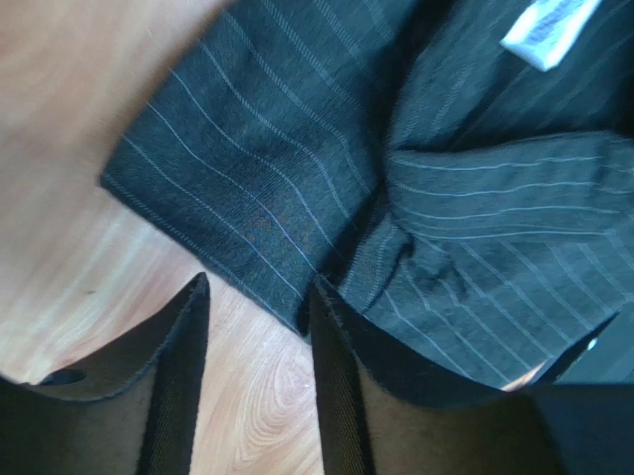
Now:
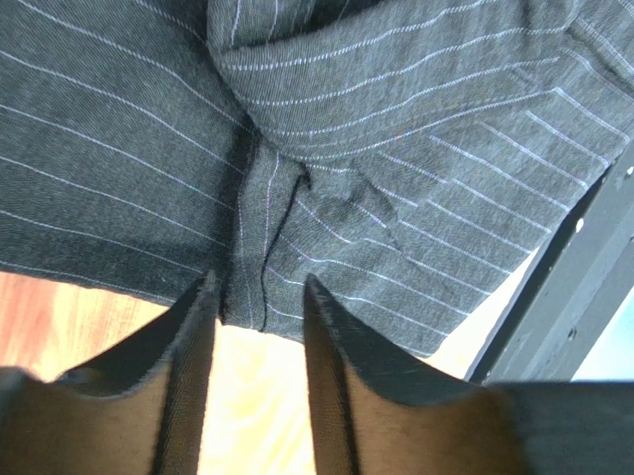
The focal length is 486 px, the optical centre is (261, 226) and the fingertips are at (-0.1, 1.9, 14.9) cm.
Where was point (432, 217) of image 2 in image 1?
[482, 304]
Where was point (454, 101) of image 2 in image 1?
[531, 221]
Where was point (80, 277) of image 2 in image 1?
[233, 276]
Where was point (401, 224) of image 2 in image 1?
[460, 305]
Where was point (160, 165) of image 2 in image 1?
[310, 206]
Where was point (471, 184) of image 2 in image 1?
[520, 287]
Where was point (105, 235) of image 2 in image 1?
[259, 248]
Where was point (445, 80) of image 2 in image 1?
[529, 205]
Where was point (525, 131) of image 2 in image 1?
[572, 257]
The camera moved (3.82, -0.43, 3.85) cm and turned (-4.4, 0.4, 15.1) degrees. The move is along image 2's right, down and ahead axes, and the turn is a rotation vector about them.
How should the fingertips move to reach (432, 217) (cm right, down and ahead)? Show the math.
Same point in image 1: (482, 304)
Lens distortion: small
Without the rotation = (482, 304) rotated by (4.4, -0.4, -15.1) degrees = (485, 207)
Shift in x = 485 − 432 = 53 px
Pixels from centre = 485 − 261 = 224 px
Depth = (focal length × move right − pixels from centre × move ahead) ÷ shift = (486 × 3.82 − 224 × 3.85) ÷ 53 = (1856.52 − 862.4) ÷ 53 = 994.12 ÷ 53 = 18.8 cm
Right of the camera = (x − centre x) × depth ÷ focal length = (432 − 261) × 18.8 ÷ 486 = 6.6 cm
Down from the camera = (y − centre y) × depth ÷ focal length = (217 − 226) × 18.8 ÷ 486 = -0.3 cm
Offset = (right, down, depth) − fingertips = (6.6, -0.3, 18.8) − (-0.1, 1.9, 14.9) = (6.7, -2.2, 3.9) cm
Would closing now pinch that exact spot? no
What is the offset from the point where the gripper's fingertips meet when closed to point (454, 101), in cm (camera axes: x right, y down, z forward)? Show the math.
Same point in image 1: (531, 221)
Lens distortion: small
Without the rotation = (531, 221) rotated by (4.4, -0.4, -15.1) degrees = (514, 114)
Shift in x = 514 − 454 = 60 px
Pixels from centre = 514 − 261 = 253 px
Depth = (focal length × move right − pixels from centre × move ahead) ÷ shift = (486 × 3.82 − 253 × 3.85) ÷ 60 = (1856.52 − 974.05) ÷ 60 = 882.47 ÷ 60 = 14.7 cm
Right of the camera = (x − centre x) × depth ÷ focal length = (454 − 261) × 14.7 ÷ 486 = 5.8 cm
Down from the camera = (y − centre y) × depth ÷ focal length = (101 − 226) × 14.7 ÷ 486 = -3.8 cm
Offset = (right, down, depth) − fingertips = (5.8, -3.8, 14.7) − (-0.1, 1.9, 14.9) = (5.9, -5.7, -0.2) cm
Would closing now pinch that exact spot? no
